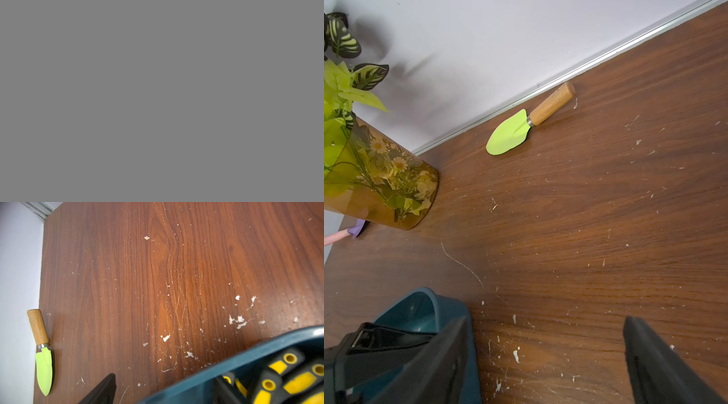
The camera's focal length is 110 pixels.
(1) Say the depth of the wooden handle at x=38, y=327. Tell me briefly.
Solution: That's 25.9 cm.
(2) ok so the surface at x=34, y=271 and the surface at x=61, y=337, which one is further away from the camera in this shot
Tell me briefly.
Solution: The surface at x=34, y=271 lies farther out.
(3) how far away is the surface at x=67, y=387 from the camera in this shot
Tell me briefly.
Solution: 23.6 cm from the camera.
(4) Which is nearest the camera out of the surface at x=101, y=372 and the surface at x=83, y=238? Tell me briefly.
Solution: The surface at x=101, y=372, it seems.
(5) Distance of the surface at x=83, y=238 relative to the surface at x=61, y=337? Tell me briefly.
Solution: approx 22.5 cm
